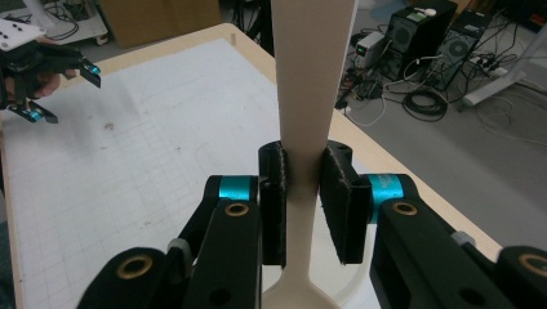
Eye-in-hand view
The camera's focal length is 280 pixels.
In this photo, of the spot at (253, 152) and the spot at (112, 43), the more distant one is the spot at (112, 43).
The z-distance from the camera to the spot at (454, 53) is 1.46 metres.
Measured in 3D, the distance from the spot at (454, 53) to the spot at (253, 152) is 1.47 metres.
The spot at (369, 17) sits 2.25 metres from the camera.
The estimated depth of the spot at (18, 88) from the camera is 0.42 metres.
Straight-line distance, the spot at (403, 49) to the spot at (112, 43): 1.86 metres.
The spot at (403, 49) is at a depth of 1.54 metres.
